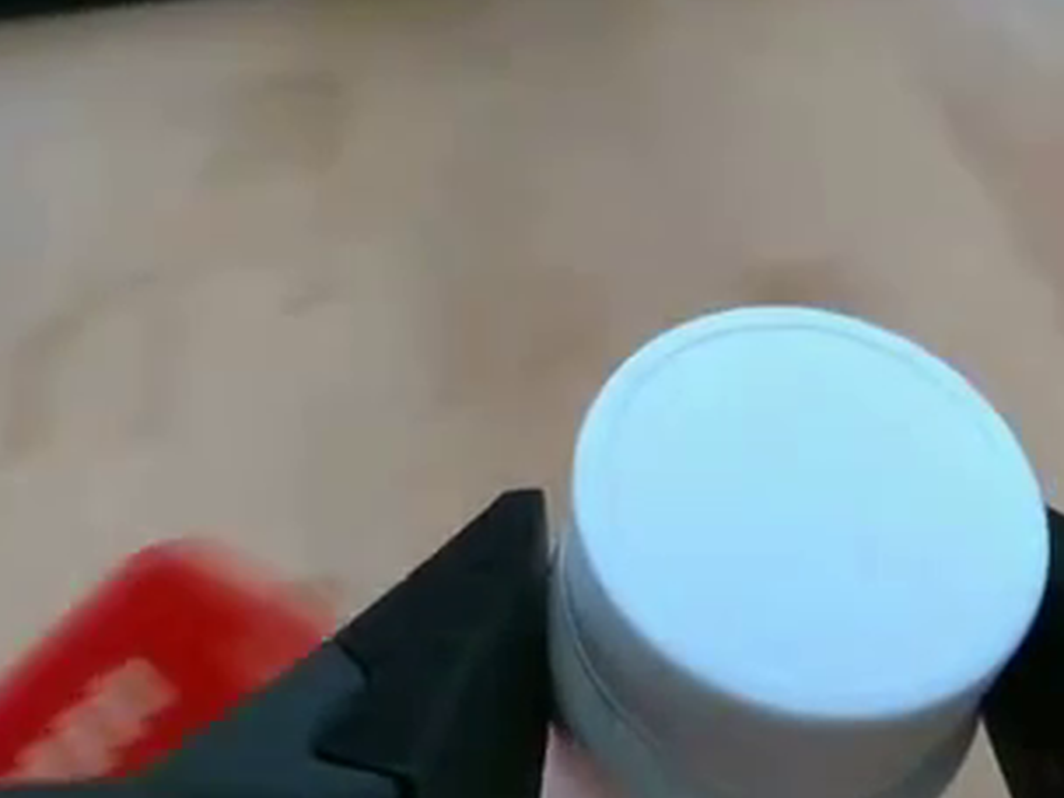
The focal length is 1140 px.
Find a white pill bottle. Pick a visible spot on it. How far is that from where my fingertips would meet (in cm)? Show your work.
Where the fingertips would meet: pixel (744, 526), depth ≈ 11.0 cm
White pill bottle: pixel (806, 547), depth ≈ 8.4 cm
Ahead = object depth − fingertip depth = 8.4 − 11.0 = -2.6 cm
Right of the fingertips ≈ 0.2 cm
Down from the fingertips ≈ -0.3 cm
Total distance = √(ahead² + right² + down²) = √((-2.6)² + 0.2² + (-0.3)²) = 2.6 cm
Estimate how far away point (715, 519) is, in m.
0.085
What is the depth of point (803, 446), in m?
0.089
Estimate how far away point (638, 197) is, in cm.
34.0
